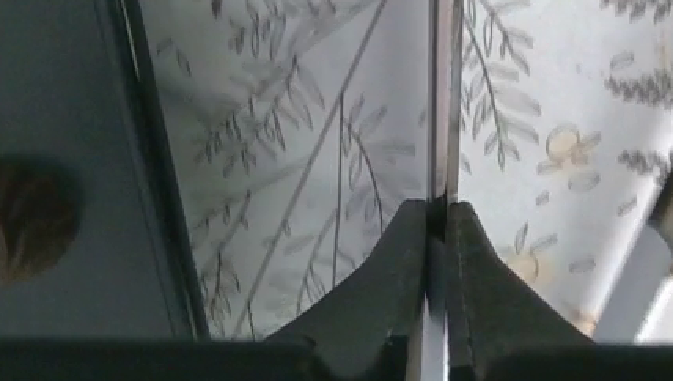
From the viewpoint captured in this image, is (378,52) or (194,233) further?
(194,233)

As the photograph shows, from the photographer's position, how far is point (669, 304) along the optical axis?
0.521ft

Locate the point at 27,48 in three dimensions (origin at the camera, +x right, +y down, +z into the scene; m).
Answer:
(-0.068, -0.032, 0.160)

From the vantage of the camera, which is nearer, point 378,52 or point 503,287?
point 503,287

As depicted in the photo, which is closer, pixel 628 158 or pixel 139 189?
pixel 628 158

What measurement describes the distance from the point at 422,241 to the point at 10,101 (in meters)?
0.107

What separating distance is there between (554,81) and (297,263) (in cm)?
7.7

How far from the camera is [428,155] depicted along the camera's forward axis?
0.154 metres

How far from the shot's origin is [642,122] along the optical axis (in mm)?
140

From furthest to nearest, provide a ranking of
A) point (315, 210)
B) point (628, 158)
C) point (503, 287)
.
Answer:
1. point (315, 210)
2. point (628, 158)
3. point (503, 287)

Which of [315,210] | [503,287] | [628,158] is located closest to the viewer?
[503,287]

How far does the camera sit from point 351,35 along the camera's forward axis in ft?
0.477

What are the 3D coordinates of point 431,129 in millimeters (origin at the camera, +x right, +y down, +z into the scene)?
(22, -14, 151)

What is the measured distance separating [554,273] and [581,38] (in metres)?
0.058

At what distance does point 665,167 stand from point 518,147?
1.34 inches

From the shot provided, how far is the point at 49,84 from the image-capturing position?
0.537ft

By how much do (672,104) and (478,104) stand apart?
0.043 m

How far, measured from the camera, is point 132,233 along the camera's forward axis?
6.98 inches

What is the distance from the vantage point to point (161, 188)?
6.68 inches

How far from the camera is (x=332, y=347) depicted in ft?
0.248

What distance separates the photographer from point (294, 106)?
15.5 centimetres

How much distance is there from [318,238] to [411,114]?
0.040 metres

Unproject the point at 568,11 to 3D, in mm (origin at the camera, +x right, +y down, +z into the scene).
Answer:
(49, -37, 134)
